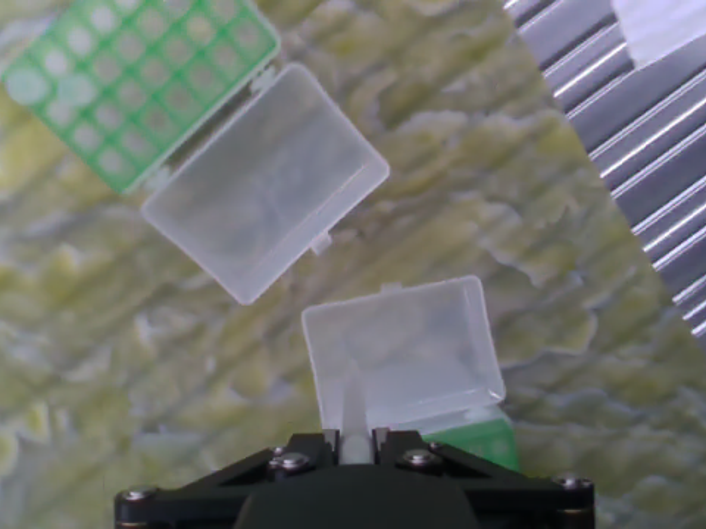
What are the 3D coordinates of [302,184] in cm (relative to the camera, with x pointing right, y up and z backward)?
(-4.0, 6.3, -52.2)

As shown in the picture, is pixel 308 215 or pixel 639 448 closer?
pixel 308 215

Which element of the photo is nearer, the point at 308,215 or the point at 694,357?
the point at 308,215

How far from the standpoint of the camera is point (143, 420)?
558 millimetres

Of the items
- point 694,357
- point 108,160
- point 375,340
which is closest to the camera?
point 108,160

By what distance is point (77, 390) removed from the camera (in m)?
0.544

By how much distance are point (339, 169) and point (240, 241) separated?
0.317 feet

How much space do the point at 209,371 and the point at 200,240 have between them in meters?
0.111

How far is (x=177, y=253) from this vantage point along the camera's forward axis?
525 millimetres

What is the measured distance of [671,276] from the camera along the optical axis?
1.931 feet

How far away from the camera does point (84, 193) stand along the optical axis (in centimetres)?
50.4

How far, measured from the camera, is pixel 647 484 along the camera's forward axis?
63.8 cm

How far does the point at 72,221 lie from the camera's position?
1.669 feet

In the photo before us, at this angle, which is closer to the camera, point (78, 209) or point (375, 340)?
point (78, 209)

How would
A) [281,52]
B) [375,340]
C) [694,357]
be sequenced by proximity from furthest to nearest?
[694,357]
[375,340]
[281,52]

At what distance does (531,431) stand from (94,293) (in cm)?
39.6

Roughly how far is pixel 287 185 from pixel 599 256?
0.275m

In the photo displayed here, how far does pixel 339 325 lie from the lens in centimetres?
55.4

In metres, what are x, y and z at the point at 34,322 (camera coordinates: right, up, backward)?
(-0.247, -0.045, -0.525)

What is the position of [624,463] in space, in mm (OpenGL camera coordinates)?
(257, -189, -629)

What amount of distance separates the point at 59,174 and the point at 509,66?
35.1 cm

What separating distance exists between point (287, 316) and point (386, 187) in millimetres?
134

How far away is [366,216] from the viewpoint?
1.759ft
